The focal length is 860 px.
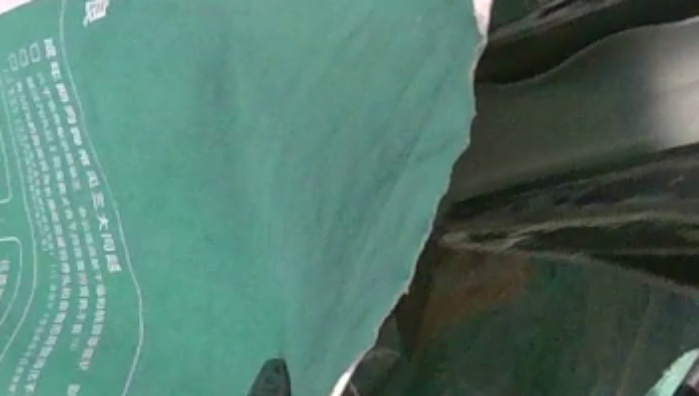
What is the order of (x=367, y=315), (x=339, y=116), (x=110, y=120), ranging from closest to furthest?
1. (x=367, y=315)
2. (x=339, y=116)
3. (x=110, y=120)

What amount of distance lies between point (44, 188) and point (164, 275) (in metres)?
0.039

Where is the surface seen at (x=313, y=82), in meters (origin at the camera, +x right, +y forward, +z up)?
(-0.006, 0.135, 0.018)

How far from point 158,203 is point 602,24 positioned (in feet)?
0.270

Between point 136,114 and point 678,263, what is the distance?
0.332 ft

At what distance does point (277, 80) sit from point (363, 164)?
0.089 feet

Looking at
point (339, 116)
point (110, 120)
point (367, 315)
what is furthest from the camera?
point (110, 120)

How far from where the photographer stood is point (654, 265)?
15.1 centimetres

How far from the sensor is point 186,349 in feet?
0.497

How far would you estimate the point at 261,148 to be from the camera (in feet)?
0.459

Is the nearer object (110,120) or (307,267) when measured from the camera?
(307,267)

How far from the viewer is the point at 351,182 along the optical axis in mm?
122

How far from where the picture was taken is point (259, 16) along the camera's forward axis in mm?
147

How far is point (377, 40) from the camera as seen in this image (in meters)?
0.131

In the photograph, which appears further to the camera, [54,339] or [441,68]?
[54,339]

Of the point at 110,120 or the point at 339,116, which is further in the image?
the point at 110,120

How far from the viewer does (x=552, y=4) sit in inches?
5.59

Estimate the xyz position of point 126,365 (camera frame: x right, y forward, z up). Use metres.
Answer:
(-0.042, 0.159, -0.032)

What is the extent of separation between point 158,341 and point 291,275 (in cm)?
4.4

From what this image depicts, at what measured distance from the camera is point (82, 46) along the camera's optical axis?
169mm

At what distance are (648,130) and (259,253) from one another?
62 mm

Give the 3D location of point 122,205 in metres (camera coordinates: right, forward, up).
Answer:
(-0.044, 0.163, -0.002)

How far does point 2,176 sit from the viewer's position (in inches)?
7.23
